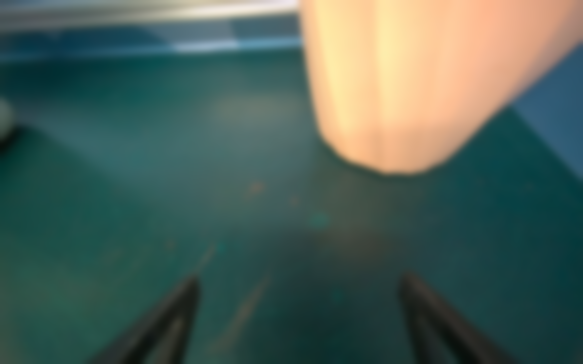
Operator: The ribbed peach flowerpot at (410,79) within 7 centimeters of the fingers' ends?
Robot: No.
